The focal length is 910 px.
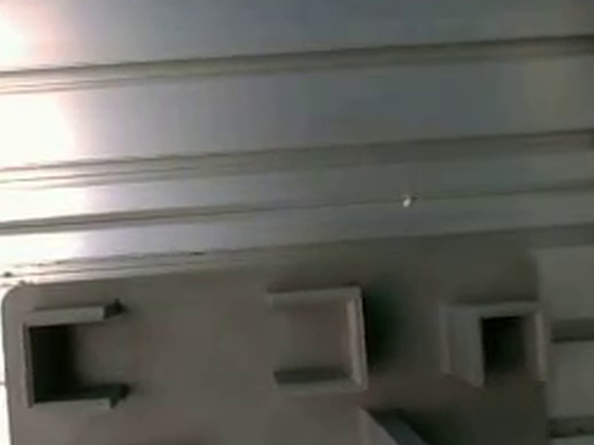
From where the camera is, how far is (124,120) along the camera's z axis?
372 millimetres

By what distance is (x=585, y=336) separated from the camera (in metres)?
0.383

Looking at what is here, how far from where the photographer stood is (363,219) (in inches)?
14.90

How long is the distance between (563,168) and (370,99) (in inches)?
3.37

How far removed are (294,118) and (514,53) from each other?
3.77 inches

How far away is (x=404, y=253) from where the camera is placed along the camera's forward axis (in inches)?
14.90

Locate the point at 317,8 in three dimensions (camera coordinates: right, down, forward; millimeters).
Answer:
(8, -89, 379)

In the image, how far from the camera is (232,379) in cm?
36.6

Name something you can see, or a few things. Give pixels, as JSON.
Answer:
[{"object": "grey fixture plate", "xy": [280, 409]}]

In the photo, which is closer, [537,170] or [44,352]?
[44,352]

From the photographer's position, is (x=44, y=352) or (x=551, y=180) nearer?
(x=44, y=352)

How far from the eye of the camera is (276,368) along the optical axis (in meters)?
0.367

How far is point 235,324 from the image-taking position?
1.204 feet

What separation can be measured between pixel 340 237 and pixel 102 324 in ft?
0.340

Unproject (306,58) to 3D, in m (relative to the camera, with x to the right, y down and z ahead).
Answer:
(0.004, -0.068, 0.378)

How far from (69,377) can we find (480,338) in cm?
16.2

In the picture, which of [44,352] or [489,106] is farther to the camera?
[489,106]

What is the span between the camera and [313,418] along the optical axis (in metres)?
0.368
